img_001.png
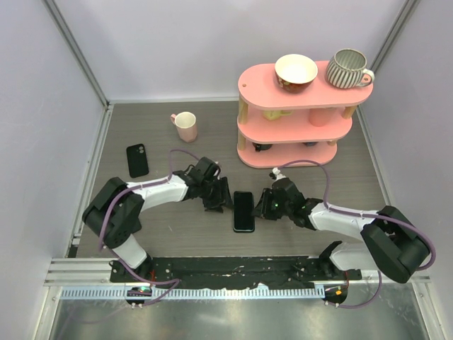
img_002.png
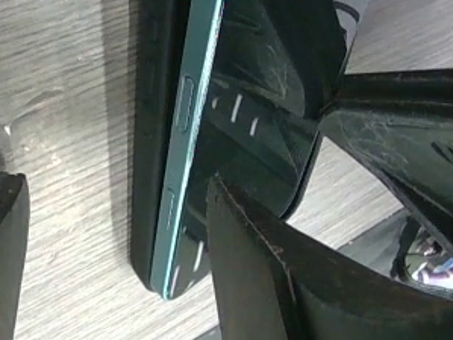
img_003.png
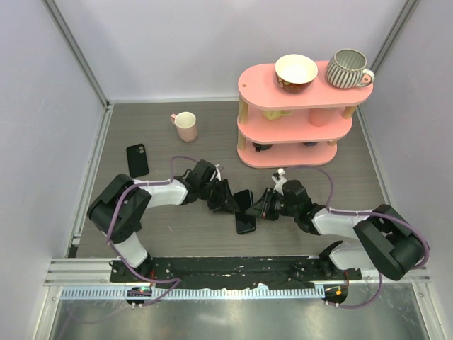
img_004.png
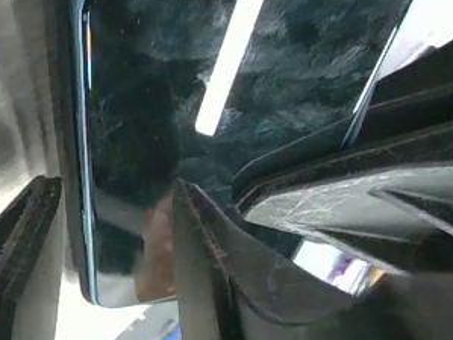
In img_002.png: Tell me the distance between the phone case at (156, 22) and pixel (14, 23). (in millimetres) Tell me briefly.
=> The real-world distance between the phone case at (156, 22) and pixel (14, 23) is approximately 33 millimeters.
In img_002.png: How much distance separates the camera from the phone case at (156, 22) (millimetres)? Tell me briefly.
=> The camera is separated from the phone case at (156, 22) by 134 millimeters.
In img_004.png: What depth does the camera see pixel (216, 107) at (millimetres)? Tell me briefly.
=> The estimated depth of pixel (216, 107) from the camera is 135 millimeters.
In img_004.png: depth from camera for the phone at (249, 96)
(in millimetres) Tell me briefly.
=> The phone at (249, 96) lies at roughly 136 millimeters from the camera.
